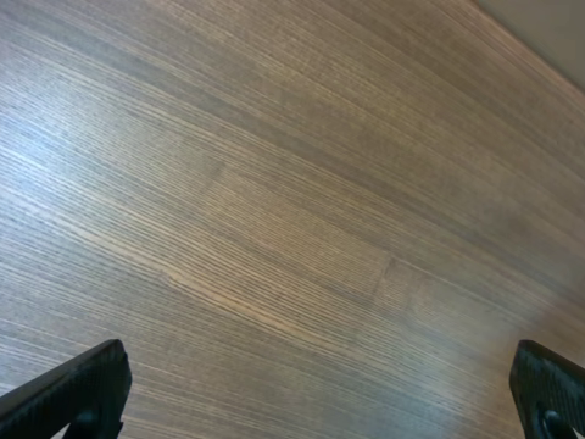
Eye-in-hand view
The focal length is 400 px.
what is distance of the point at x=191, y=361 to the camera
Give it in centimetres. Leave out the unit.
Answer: 29.7
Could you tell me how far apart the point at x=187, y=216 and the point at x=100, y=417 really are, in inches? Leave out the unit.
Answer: 8.9
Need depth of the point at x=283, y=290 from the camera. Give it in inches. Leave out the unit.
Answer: 12.6
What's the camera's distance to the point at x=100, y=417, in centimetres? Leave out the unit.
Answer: 8.7
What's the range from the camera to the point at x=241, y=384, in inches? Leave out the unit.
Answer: 12.0
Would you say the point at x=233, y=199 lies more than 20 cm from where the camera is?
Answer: yes
